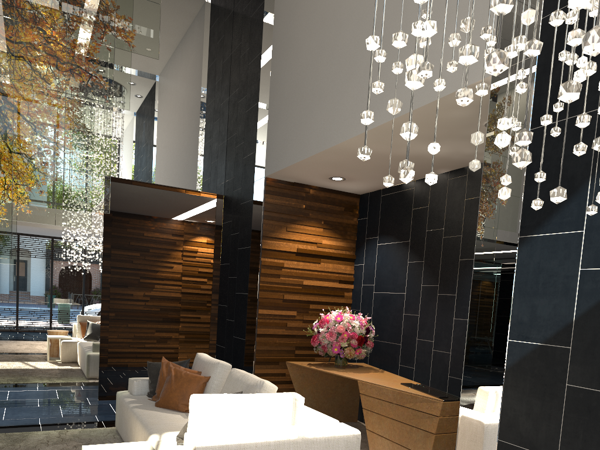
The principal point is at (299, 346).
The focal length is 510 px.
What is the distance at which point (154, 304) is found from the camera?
373 inches

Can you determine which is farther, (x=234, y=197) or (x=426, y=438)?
(x=234, y=197)

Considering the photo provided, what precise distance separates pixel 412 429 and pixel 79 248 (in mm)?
4516

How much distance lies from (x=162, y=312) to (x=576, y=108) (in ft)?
26.8

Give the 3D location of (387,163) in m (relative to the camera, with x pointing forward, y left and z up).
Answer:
(4.82, -0.84, 1.75)

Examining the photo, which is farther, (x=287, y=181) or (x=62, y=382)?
(x=62, y=382)

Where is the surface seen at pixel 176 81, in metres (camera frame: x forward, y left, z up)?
(6.45, 1.57, 3.38)

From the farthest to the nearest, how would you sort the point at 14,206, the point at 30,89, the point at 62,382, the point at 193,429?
1. the point at 62,382
2. the point at 14,206
3. the point at 30,89
4. the point at 193,429

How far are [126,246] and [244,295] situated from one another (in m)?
4.04

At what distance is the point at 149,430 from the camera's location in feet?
12.3

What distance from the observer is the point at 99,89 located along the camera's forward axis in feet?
17.1

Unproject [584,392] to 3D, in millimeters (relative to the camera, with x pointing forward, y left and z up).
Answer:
(2384, -1342, -217)

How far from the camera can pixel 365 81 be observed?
4.00 metres

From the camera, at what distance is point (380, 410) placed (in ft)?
14.8

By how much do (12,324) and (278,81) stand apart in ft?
13.4

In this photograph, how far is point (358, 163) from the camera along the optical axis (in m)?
4.89

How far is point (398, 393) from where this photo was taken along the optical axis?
14.1 ft

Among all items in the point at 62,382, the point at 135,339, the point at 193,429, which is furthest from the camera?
the point at 135,339

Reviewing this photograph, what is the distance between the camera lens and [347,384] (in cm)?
605

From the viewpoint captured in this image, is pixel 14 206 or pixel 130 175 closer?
pixel 14 206

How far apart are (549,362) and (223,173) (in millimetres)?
5468

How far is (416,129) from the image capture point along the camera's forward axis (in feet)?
4.31

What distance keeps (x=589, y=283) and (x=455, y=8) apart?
6.61ft
